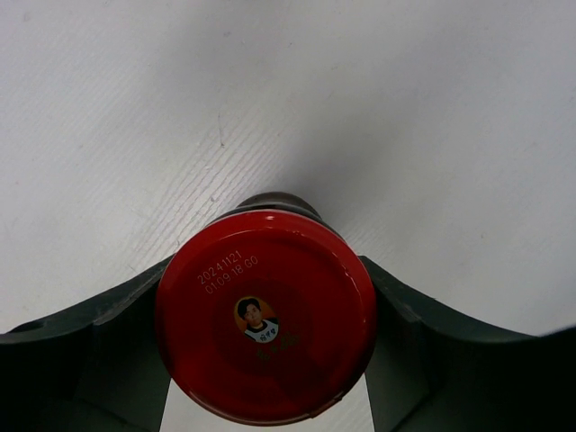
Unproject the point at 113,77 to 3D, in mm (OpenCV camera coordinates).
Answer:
(-105, -89, 215)

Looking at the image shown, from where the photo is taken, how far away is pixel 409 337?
81 mm

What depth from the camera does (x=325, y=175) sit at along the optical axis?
22.4 cm

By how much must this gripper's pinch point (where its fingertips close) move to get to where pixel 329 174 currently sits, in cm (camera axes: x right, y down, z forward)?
(3.4, -4.7, 7.5)

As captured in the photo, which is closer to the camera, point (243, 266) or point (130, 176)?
point (243, 266)

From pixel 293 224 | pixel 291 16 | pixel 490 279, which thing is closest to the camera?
pixel 293 224

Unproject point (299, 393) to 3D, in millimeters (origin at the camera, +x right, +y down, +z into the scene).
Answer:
(4, 50, 102)

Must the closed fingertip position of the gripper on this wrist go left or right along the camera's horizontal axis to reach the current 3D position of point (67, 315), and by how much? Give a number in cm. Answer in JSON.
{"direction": "left", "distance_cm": 4.6}

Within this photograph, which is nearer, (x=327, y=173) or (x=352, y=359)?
(x=352, y=359)

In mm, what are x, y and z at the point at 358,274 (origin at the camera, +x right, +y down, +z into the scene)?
(21, 15, 101)

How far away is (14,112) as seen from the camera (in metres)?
0.217

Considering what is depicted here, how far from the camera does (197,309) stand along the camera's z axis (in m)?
0.101

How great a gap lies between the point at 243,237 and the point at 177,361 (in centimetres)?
4.2

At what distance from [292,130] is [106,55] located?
0.122 meters

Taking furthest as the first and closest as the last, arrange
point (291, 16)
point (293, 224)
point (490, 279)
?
point (490, 279), point (291, 16), point (293, 224)

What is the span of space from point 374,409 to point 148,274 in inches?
3.39

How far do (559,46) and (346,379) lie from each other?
0.246m

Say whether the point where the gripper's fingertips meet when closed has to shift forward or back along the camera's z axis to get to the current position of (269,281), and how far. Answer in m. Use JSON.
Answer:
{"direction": "back", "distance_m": 0.049}

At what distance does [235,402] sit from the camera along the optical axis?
10.3 centimetres

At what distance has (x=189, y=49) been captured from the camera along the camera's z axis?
0.213m

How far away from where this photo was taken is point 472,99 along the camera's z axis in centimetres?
22.0

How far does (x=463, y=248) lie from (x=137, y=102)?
0.230 metres

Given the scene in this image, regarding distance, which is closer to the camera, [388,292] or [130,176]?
[388,292]

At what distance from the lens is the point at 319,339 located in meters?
0.101

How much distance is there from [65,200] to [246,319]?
0.603ft

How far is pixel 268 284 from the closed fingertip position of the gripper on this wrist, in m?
0.049

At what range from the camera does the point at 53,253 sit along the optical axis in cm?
22.9
